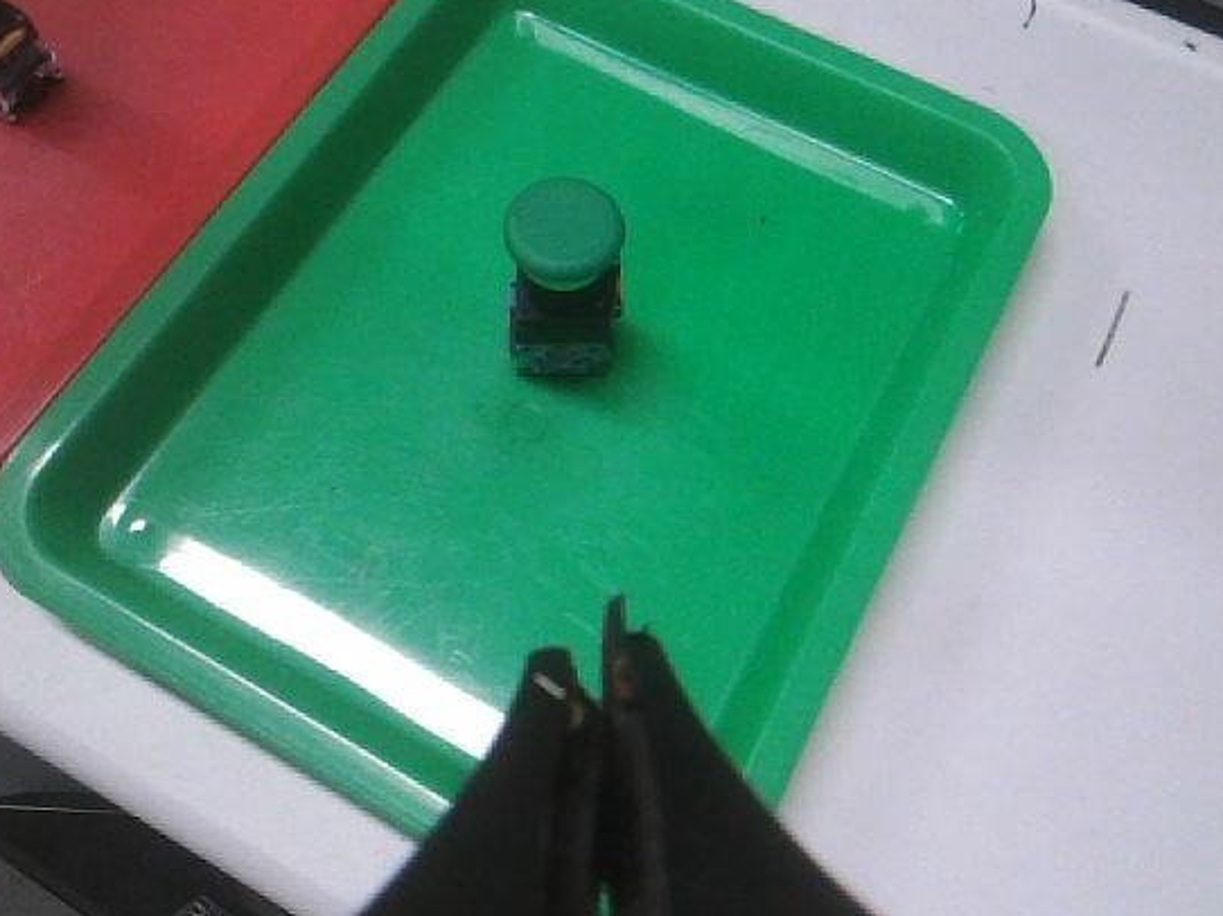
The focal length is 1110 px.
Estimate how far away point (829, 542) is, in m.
0.363
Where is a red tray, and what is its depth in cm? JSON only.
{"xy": [195, 25], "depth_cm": 46.2}
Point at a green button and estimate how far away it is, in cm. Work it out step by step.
Position in the image: (562, 222)
Edge pixels: (506, 234), (623, 234)
Size in the image = 623 − 506 = 117 px
Real size ≈ 3.6 cm
Distance = focal length × real size ÷ size in the image = 1110 × 3.6 ÷ 117 = 34.2 cm
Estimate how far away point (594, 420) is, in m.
0.393
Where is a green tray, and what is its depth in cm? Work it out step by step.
Position in the image: (301, 497)
Edge pixels: (195, 241), (887, 556)
Size in the image = √((887 − 195)² + (556 − 241)²) = 760 px
Real size ≈ 25.6 cm
Distance = focal length × real size ÷ size in the image = 1110 × 25.6 ÷ 760 = 37.4 cm
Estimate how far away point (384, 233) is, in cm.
42.3
